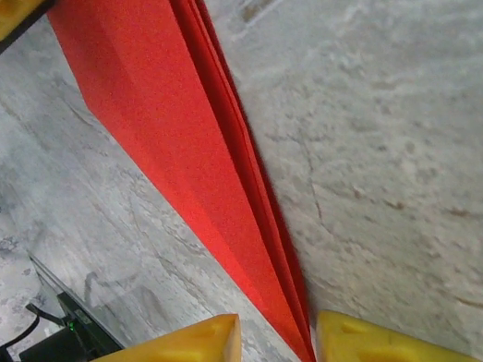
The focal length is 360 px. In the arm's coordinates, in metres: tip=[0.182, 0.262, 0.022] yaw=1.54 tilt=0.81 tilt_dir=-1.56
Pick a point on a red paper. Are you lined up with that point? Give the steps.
Red paper: at (133, 30)
Where the gripper would land, going straight down: (290, 320)
Offset right in the image ≈ -0.058 m
Offset up in the image ≈ 0.070 m
Image right, in the arm's axes = (cos(yaw), sin(yaw)) = (cos(1.54), sin(1.54)) = (0.031, 1.000)
Image up, in the arm's axes = (-sin(yaw), cos(yaw)) = (-1.000, 0.031)
Move = offset right × image right + offset up × image up = -0.058 × (0.031, 1.000) + 0.070 × (-1.000, 0.031) = (-0.072, -0.056) m
Target = tip + move = (0.182, 0.262) + (-0.072, -0.056) = (0.110, 0.206) m
Distance to move = √((-0.072)² + (-0.056)²) = 0.091 m
Lined up (within 0.02 m)? 0.091 ≥ 0.02, so no
